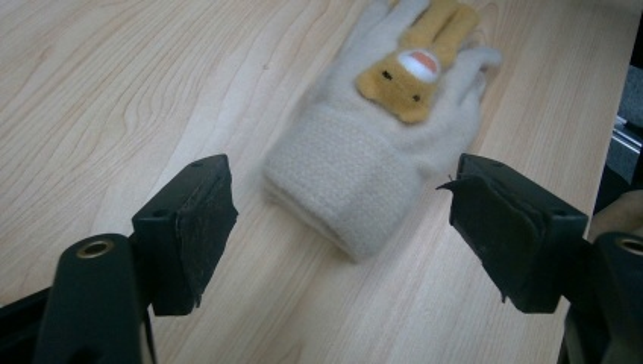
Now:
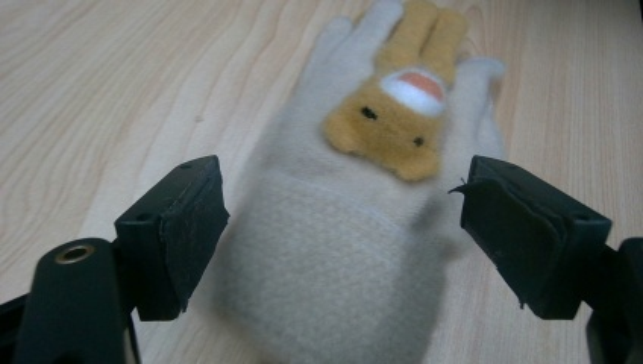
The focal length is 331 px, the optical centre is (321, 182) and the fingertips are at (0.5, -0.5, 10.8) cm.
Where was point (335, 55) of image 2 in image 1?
[372, 32]
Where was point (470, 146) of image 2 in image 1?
[454, 109]
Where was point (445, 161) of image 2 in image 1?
[432, 114]
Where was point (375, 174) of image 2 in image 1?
[385, 115]
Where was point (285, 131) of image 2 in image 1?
[331, 80]
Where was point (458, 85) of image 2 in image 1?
[456, 66]
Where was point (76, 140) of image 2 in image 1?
[181, 70]
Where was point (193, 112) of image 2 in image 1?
[262, 62]
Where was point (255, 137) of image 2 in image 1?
[305, 85]
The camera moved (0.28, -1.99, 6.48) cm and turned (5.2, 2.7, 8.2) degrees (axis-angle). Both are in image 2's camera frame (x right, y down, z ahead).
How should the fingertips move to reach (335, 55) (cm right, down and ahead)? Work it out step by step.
In image 1: (372, 32)
Lens distortion: small
Corrected for the turn = (372, 32) rotated by (-5.2, -2.7, -8.2) degrees = (336, 63)
Disparity in y = 63 − 55 = 8 px, too small to triangulate
Depth by eye ≈ 15.3 cm
Right of the camera = (x − centre x) × depth / focal length = (335 − 321) × 15.3 / 331 = 0.6 cm
Down from the camera = (y − centre y) × depth / focal length = (55 − 182) × 15.3 / 331 = -5.9 cm
From the fingertips = (right, down, depth) − fingertips = (0.6, -5.9, 15.3) − (0.5, -0.5, 10.8) = (0.1, -5.4, 4.5) cm
Between the fingers? no
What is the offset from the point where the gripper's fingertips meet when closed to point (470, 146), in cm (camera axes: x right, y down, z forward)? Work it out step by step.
In image 1: (454, 109)
Lens distortion: small
Corrected for the turn = (454, 109) rotated by (-5.2, -2.7, -8.2) degrees = (425, 124)
Disparity in x = 425 − 470 = -45 px
Pixels from centre = 425 − 321 = 104 px
Depth = (focal length × move right − pixels from centre × move ahead) / disparity = (331 × 0.28 − 104 × 6.48) / (-45) = (92.68 − 673.92) / (-45) = -581.24 / (-45) = 12.9 cm
Right of the camera = (x − centre x) × depth / focal length = (470 − 321) × 12.9 / 331 = 5.8 cm
Down from the camera = (y − centre y) × depth / focal length = (146 − 182) × 12.9 / 331 = -1.4 cm
From the fingertips = (right, down, depth) − fingertips = (5.8, -1.4, 12.9) − (0.5, -0.5, 10.8) = (5.3, -0.9, 2.1) cm
Between the fingers? no
